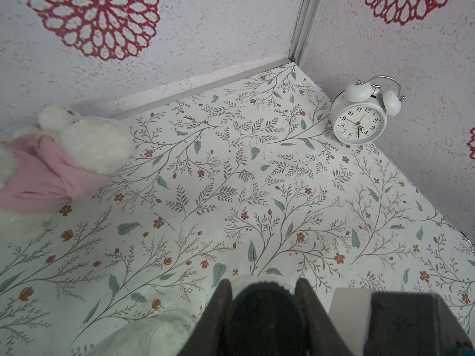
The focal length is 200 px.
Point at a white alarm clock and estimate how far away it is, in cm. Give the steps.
Location: (362, 106)
Edge pixels: (343, 91), (386, 124)
Size in the image = √((386 − 343)² + (124 − 91)²) = 54 px
Real size ≈ 10.7 cm
Distance from the camera = focal length × real size ÷ size in the image = 200 × 10.7 ÷ 54 = 39.6 cm
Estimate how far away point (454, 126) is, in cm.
40.0
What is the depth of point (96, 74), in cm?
36.2
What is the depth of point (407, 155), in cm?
49.3
